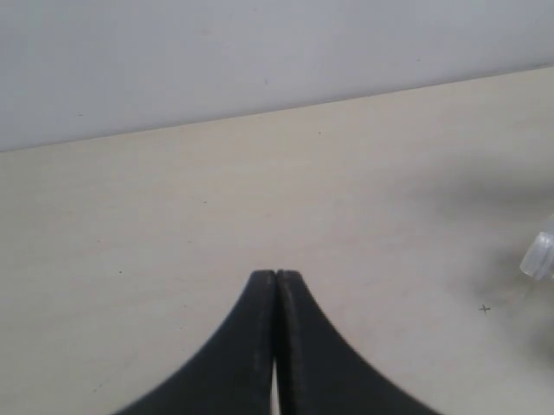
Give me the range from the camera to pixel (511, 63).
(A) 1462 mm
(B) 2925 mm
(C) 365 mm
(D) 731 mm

D

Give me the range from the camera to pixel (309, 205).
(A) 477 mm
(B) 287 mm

A

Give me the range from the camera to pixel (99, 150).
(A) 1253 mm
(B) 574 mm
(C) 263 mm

B

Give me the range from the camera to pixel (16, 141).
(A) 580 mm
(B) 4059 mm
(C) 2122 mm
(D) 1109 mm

A

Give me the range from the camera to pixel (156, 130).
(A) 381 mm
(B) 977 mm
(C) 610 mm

C

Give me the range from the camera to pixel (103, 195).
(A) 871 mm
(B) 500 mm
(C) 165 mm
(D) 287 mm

B

